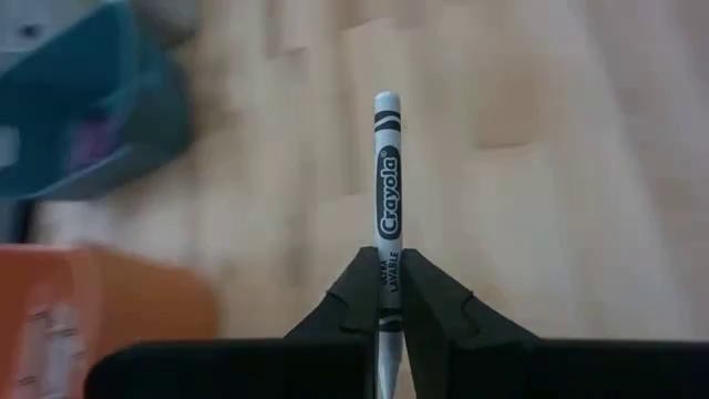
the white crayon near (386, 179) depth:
4 inches
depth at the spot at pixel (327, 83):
12 inches
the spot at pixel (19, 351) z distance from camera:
14 inches
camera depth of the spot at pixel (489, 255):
9 inches
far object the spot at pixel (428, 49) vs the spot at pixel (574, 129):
the spot at pixel (428, 49)
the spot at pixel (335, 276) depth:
11 inches
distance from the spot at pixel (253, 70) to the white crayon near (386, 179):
12 inches
